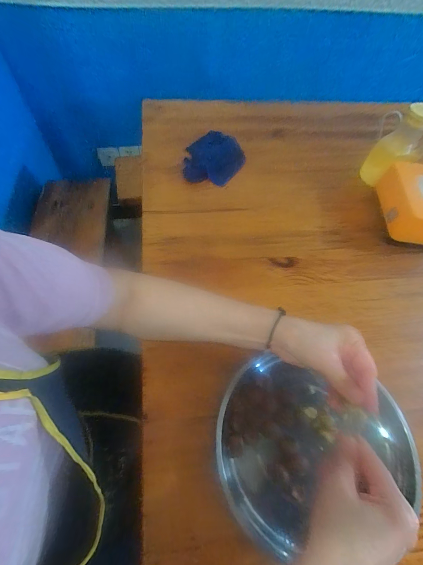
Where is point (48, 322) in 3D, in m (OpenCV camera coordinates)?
(-0.167, 0.041, 0.272)

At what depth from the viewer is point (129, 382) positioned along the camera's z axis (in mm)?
503

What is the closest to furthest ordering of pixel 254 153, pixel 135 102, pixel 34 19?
pixel 254 153
pixel 34 19
pixel 135 102

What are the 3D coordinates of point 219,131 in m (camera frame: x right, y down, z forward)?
(0.020, -0.351, 0.619)

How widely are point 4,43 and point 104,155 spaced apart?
0.408 m

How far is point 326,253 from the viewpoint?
1.633 ft

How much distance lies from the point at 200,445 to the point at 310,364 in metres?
0.166

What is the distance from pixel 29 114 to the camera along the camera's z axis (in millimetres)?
1000

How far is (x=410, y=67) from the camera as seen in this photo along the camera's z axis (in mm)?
1149

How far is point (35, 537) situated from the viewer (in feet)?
0.783

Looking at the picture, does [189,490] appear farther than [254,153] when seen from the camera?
No

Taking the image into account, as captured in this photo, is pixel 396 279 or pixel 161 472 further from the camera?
pixel 396 279

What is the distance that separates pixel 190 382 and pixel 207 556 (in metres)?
0.173

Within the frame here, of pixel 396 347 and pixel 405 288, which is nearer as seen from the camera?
pixel 396 347

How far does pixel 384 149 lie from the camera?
56.6 centimetres

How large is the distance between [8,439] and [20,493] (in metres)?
0.050

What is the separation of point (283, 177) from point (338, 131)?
27.2cm

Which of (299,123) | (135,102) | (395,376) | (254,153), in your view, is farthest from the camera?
(135,102)

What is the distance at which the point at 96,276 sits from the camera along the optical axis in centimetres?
30.0

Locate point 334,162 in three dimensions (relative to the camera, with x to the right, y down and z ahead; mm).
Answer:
(298, -290, 644)

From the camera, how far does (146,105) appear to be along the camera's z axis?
0.662 meters

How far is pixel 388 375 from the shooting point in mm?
399

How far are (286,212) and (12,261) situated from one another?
0.468m
